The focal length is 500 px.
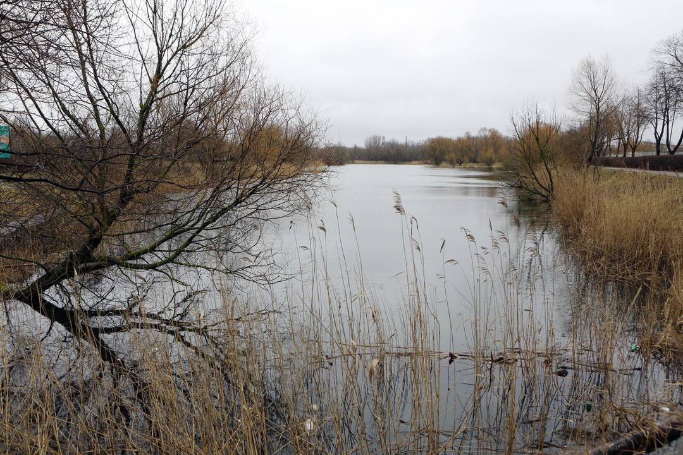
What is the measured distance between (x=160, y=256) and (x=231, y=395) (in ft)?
17.2

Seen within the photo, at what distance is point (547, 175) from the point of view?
56.5 ft

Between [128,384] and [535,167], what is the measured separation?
657 inches

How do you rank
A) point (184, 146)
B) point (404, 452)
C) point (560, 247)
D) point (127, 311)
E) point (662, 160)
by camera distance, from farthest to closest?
point (662, 160), point (560, 247), point (184, 146), point (127, 311), point (404, 452)

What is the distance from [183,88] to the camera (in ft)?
20.4

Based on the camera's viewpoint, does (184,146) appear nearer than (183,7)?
Yes

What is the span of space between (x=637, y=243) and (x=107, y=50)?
6602 millimetres

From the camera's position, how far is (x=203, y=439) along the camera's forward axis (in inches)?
102

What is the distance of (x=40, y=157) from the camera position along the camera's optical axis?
3.54m

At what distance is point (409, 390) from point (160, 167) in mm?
3764

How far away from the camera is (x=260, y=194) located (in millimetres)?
7641

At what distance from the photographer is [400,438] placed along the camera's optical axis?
3.01m

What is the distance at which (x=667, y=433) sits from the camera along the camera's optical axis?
9.05ft

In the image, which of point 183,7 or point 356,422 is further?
point 183,7

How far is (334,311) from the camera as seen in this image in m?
5.60

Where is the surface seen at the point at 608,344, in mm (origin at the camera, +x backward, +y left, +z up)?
(-3797, -2024, -891)

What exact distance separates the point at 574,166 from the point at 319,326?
15.9 m

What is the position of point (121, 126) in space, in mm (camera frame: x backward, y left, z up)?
(-4953, 2183, 999)

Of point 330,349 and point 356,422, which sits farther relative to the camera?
point 330,349

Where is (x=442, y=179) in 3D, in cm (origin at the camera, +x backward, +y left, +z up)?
(-3525, -711, 341)

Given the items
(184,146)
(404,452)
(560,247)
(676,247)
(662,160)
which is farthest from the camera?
(662,160)

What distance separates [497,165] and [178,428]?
49426mm

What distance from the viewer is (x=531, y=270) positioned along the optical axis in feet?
25.1
